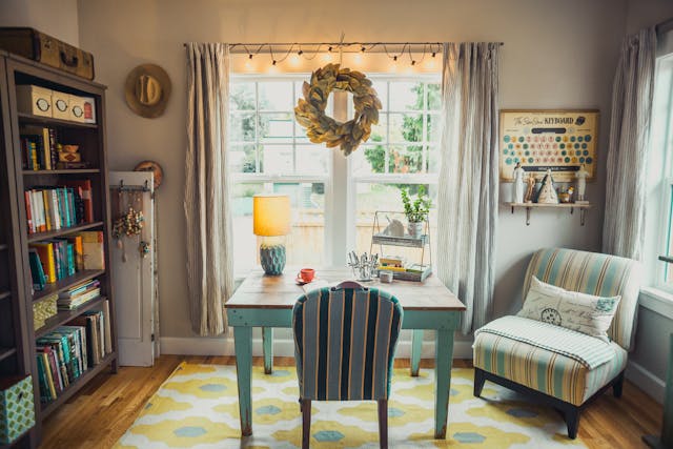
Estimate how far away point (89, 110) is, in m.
2.908
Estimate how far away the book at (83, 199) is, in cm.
298.0
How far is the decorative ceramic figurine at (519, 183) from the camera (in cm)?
322.3
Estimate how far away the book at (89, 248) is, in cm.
304.1
